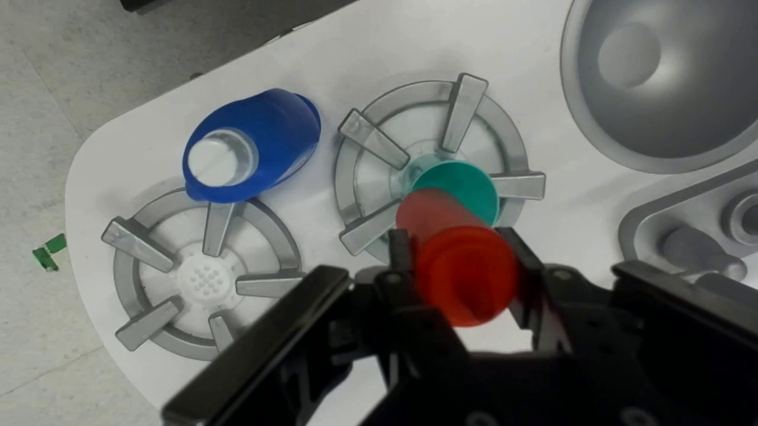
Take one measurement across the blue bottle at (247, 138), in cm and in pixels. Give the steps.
True span ≈ 4.3 cm
Endpoints: (235, 102), (265, 190)
Span in pixels = √((265 - 235)² + (190 - 102)²) = 93 px
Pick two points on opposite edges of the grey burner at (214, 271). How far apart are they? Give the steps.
True span ≈ 13.2 cm
Endpoints: (116, 286), (299, 259)
Span in pixels = √((299 - 116)² + (286 - 259)²) = 185 px
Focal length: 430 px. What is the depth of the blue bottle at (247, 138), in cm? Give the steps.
Depth = focal length · true span / span in pixels = 430 · 4.3 / 93 = 19.9 cm
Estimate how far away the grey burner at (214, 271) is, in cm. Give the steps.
Depth = focal length · true span / span in pixels = 430 · 13.2 / 185 = 30.7 cm
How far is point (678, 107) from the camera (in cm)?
29.7
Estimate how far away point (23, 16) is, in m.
0.70
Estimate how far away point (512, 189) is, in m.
0.28
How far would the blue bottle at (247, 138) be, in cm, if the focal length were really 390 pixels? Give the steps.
Depth = focal length · true span / span in pixels = 390 · 4.3 / 93 = 18.0 cm
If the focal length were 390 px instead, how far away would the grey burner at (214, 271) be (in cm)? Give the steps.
Depth = focal length · true span / span in pixels = 390 · 13.2 / 185 = 27.8 cm
